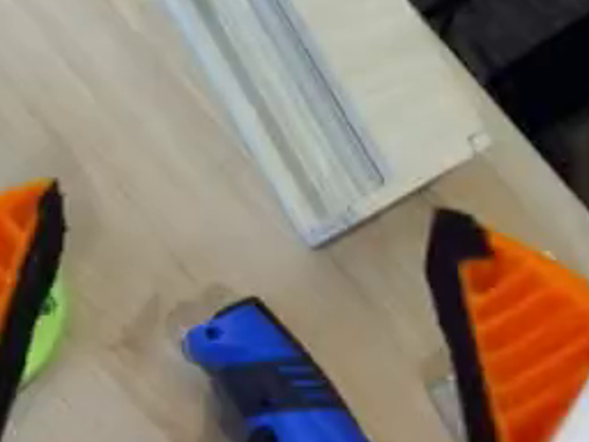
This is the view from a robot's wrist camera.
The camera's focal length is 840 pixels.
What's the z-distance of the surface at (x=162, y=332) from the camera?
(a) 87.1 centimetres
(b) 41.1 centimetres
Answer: b
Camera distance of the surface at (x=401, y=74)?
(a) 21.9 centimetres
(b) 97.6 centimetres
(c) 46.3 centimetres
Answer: c
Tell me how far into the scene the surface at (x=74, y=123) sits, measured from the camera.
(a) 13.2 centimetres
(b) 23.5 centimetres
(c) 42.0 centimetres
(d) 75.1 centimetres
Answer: c
